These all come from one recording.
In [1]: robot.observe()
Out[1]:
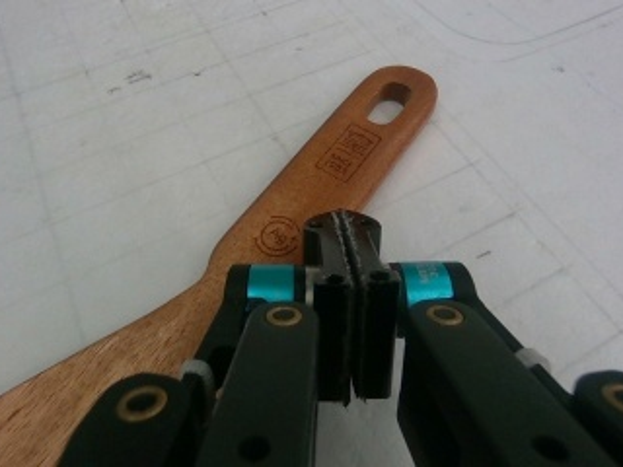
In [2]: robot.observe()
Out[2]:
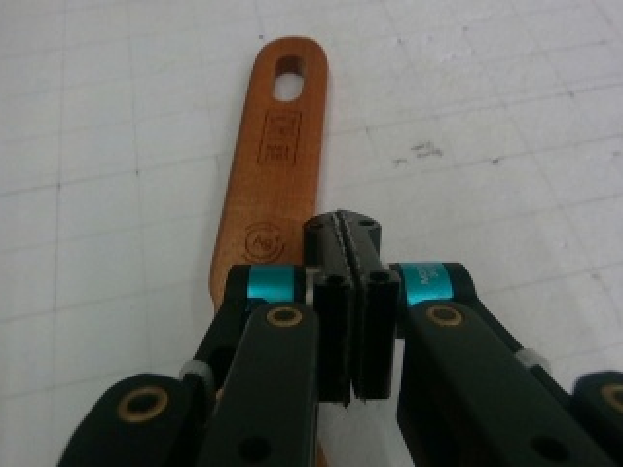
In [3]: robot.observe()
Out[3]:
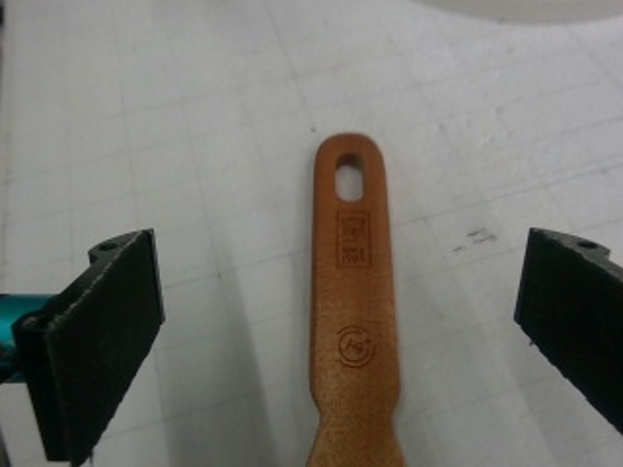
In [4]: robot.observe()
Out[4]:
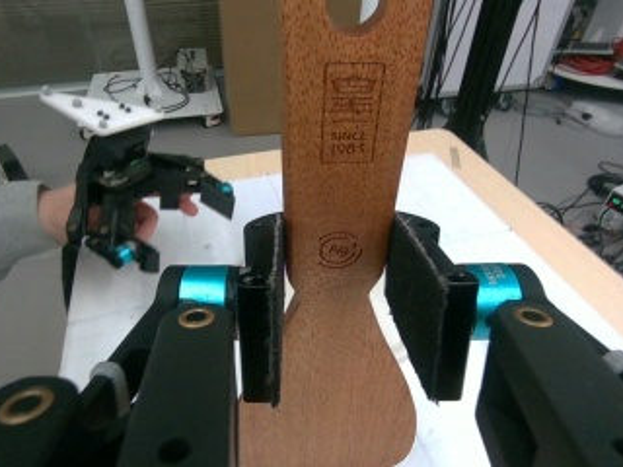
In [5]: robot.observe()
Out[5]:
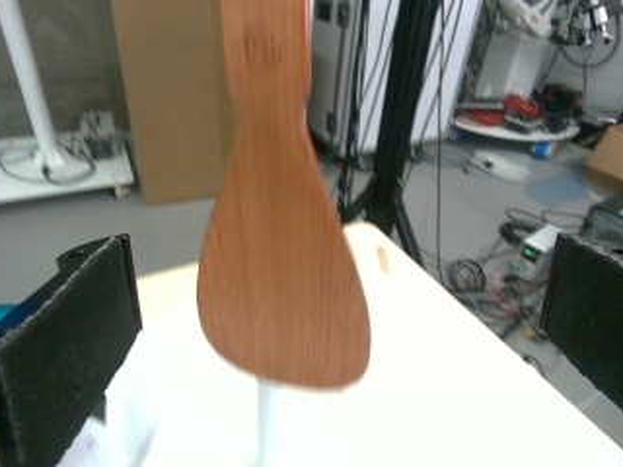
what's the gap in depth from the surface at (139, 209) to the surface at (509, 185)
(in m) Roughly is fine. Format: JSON {"result_m": 0.51}
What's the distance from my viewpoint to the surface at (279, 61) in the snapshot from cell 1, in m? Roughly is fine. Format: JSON {"result_m": 0.15}
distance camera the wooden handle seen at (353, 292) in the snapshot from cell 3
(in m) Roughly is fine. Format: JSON {"result_m": 0.13}
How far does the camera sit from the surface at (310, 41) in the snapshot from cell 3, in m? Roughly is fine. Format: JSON {"result_m": 0.19}
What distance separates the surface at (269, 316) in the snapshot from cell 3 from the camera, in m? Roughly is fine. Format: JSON {"result_m": 0.13}
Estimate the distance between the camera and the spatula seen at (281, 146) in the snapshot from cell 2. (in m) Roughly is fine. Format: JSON {"result_m": 0.12}
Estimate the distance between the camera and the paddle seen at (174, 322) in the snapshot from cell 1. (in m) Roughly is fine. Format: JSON {"result_m": 0.09}
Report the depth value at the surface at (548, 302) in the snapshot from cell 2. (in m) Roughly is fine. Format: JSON {"result_m": 0.11}
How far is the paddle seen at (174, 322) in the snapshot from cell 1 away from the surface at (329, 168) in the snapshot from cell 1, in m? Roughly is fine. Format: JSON {"result_m": 0.05}
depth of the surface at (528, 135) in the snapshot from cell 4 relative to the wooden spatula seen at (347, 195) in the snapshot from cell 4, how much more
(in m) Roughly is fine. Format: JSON {"result_m": 2.01}
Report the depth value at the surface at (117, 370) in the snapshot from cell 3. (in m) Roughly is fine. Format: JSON {"result_m": 0.08}
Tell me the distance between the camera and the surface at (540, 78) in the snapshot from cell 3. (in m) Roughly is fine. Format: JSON {"result_m": 0.18}
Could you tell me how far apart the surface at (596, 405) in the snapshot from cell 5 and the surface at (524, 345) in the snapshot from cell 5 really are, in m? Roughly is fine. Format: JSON {"result_m": 0.23}
